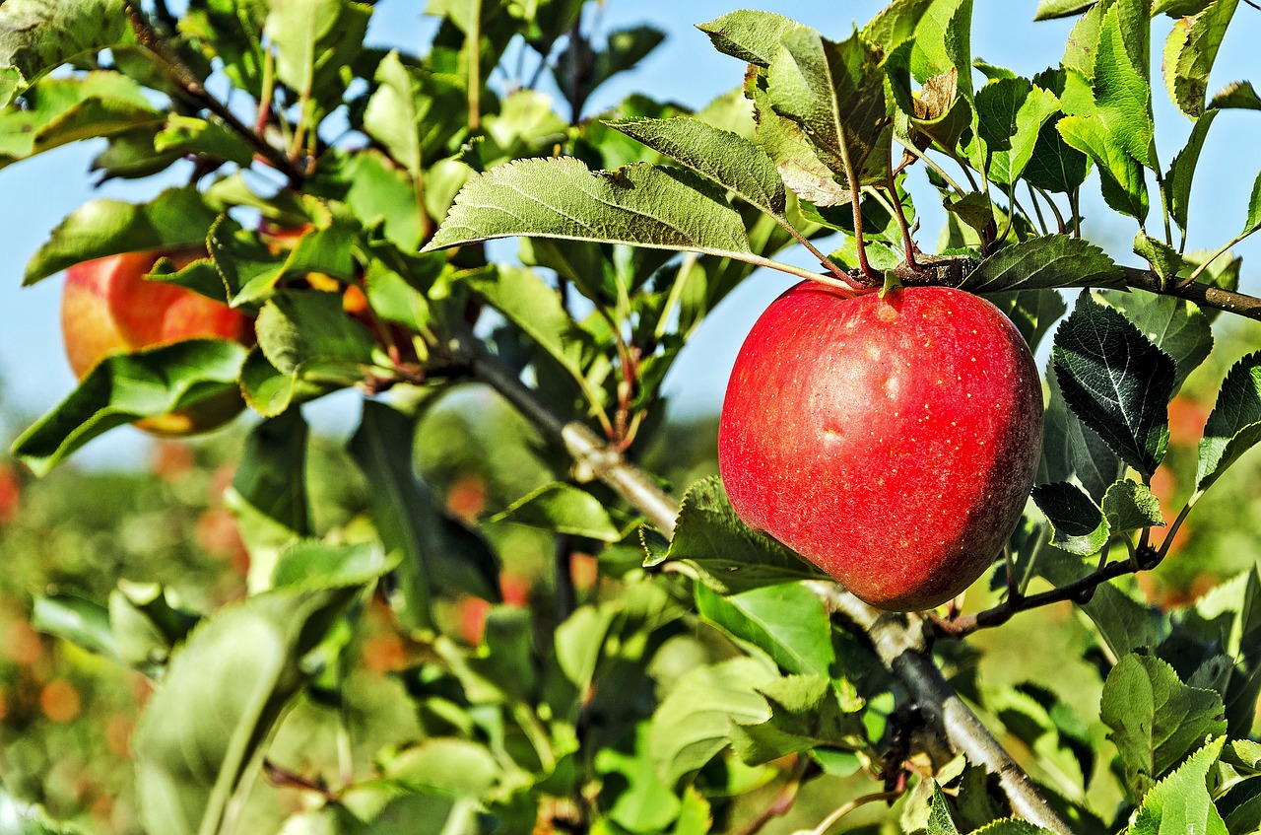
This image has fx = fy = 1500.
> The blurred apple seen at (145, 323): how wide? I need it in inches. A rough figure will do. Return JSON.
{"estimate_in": 3}
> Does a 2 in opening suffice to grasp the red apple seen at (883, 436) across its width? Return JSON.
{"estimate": false}
